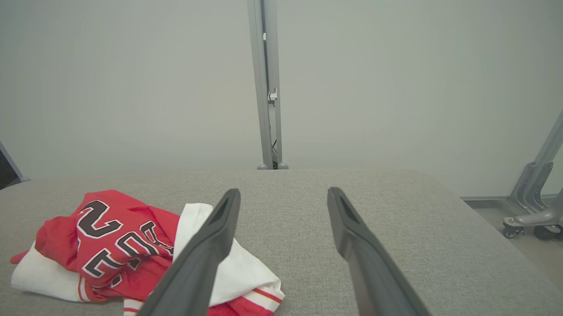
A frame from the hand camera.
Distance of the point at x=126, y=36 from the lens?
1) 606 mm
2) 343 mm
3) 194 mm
1
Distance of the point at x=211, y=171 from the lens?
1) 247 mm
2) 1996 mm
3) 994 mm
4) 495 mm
4
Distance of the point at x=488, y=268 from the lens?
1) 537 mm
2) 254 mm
2
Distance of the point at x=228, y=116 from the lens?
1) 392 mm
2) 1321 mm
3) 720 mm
3
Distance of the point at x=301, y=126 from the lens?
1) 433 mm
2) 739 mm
2
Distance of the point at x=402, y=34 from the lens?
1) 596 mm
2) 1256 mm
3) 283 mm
1
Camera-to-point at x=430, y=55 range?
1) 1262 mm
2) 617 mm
2
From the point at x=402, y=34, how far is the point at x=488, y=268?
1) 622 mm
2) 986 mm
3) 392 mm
1
